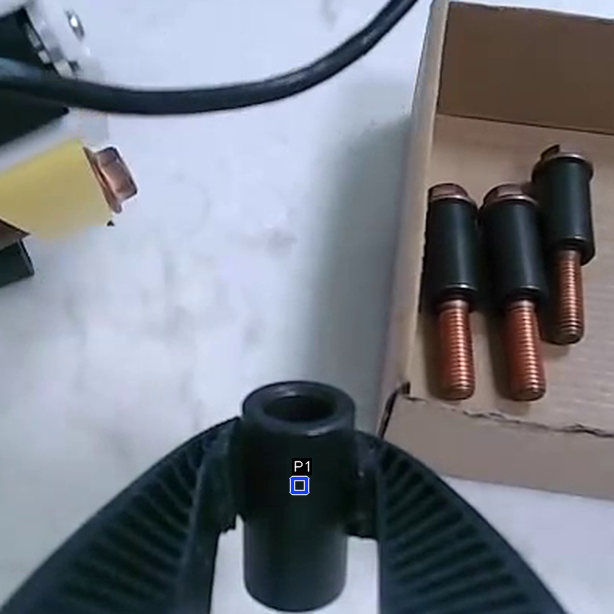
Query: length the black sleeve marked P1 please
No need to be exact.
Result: 4 cm
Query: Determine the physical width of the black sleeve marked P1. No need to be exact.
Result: 2 cm
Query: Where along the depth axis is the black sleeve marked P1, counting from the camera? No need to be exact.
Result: 12 cm
